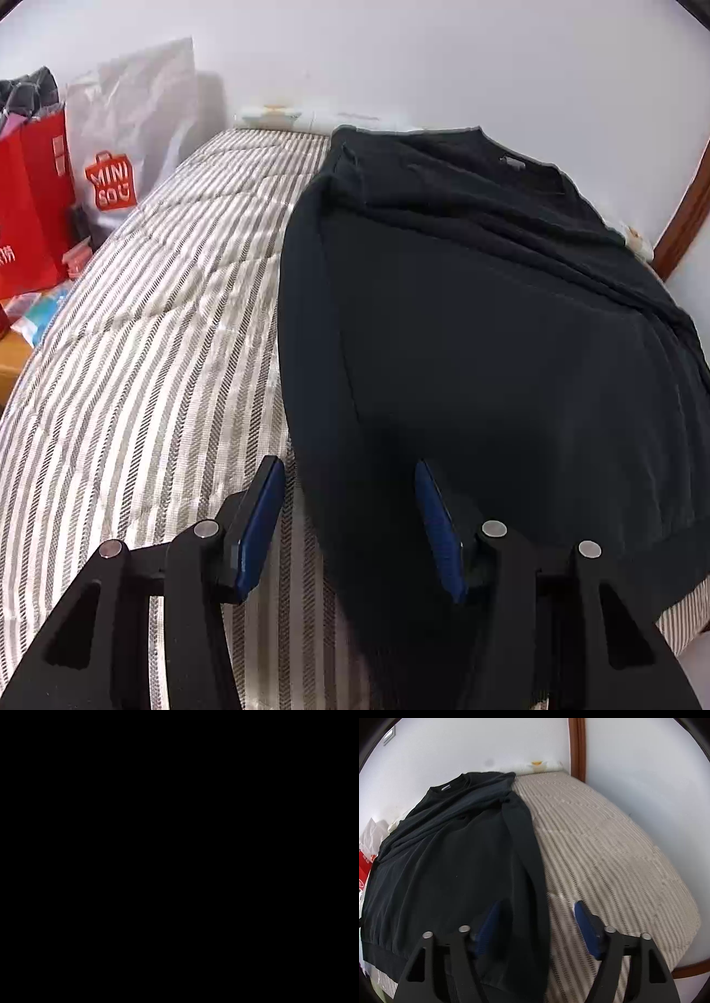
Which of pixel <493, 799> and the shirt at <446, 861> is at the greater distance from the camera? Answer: Pixel <493, 799> is the farther one.
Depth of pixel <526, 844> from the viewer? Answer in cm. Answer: Approximately 16.3 cm.
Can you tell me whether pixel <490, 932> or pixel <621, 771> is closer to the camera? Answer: I'd say pixel <490, 932>.
